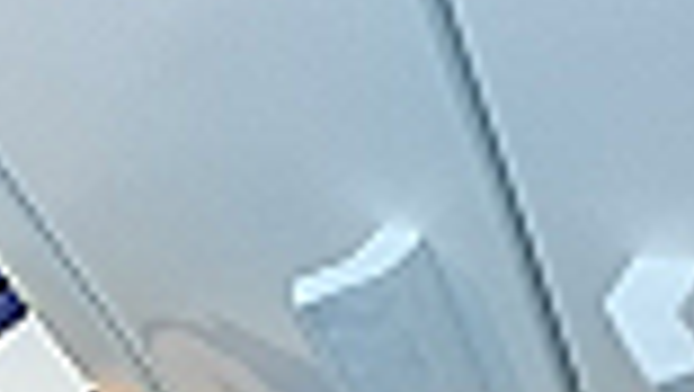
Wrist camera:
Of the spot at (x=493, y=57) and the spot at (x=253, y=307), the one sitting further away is the spot at (x=253, y=307).
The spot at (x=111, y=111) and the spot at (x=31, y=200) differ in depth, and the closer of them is the spot at (x=111, y=111).
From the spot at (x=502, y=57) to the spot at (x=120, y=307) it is 286 mm.
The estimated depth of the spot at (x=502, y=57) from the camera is 138 mm.
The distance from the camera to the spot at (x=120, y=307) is 378 mm.
